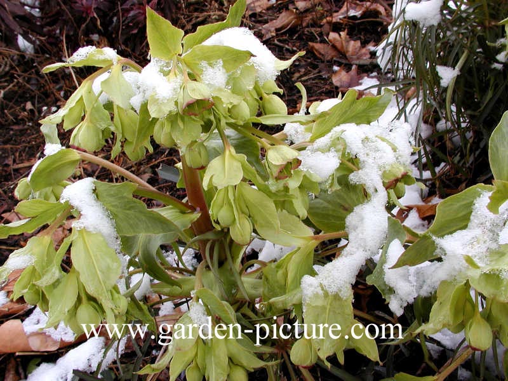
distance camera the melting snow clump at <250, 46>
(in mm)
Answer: about 570 millimeters
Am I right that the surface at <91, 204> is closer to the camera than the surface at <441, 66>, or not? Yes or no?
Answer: yes
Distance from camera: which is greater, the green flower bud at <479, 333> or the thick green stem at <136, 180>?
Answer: the thick green stem
